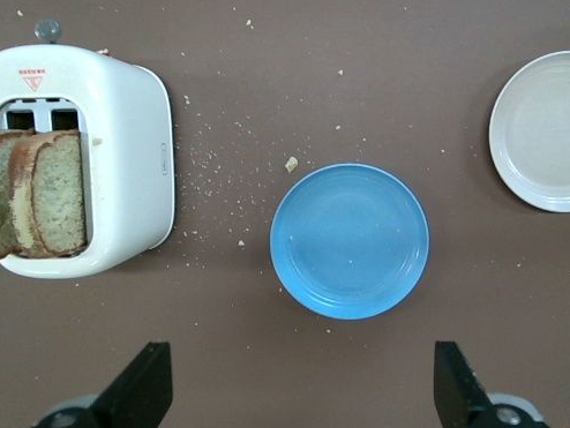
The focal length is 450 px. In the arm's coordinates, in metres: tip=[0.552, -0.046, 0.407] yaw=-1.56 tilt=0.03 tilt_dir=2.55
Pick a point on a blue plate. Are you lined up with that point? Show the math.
Blue plate: pixel (350, 232)
Going straight down, the gripper lands at: (329, 196)
Error right in the image ≈ 0.025 m
Error up in the image ≈ -0.047 m
Image right, in the arm's axes = (cos(yaw), sin(yaw)) = (cos(-1.56), sin(-1.56)) = (0.011, -1.000)
Image up, in the arm's axes = (-sin(yaw), cos(yaw)) = (1.000, 0.011)
Move = error right × image right + error up × image up = 0.025 × (0.011, -1.000) + (-0.047) × (1.000, 0.011) = (-0.047, -0.026) m
New position = tip + move = (0.552, -0.046) + (-0.047, -0.026) = (0.505, -0.072) m
Distance to move = √((-0.047)² + (-0.026)²) = 0.054 m
Lined up (within 0.02 m)? 0.054 ≥ 0.02, so no
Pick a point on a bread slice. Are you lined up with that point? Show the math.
Bread slice: pixel (45, 171)
Going straight down, the gripper lands at: (329, 196)
Error right in the image ≈ -0.229 m
Error up in the image ≈ 0.052 m
Image right, in the arm's axes = (cos(yaw), sin(yaw)) = (cos(-1.56), sin(-1.56)) = (0.011, -1.000)
Image up, in the arm's axes = (-sin(yaw), cos(yaw)) = (1.000, 0.011)
Move = error right × image right + error up × image up = -0.229 × (0.011, -1.000) + 0.052 × (1.000, 0.011) = (0.049, 0.230) m
New position = tip + move = (0.552, -0.046) + (0.049, 0.230) = (0.601, 0.184) m
Distance to move = √(0.049² + 0.230²) = 0.235 m
Lined up (within 0.02 m)? 0.235 ≥ 0.02, so no
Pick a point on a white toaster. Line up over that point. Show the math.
White toaster: pixel (45, 88)
Going straight down, the gripper lands at: (329, 196)
Error right in the image ≈ -0.256 m
Error up in the image ≈ 0.125 m
Image right, in the arm's axes = (cos(yaw), sin(yaw)) = (cos(-1.56), sin(-1.56)) = (0.011, -1.000)
Image up, in the arm's axes = (-sin(yaw), cos(yaw)) = (1.000, 0.011)
Move = error right × image right + error up × image up = -0.256 × (0.011, -1.000) + 0.125 × (1.000, 0.011) = (0.122, 0.257) m
New position = tip + move = (0.552, -0.046) + (0.122, 0.257) = (0.674, 0.211) m
Distance to move = √(0.122² + 0.257²) = 0.284 m
Lined up to begin with (within 0.02 m)? 0.284 ≥ 0.02, so no
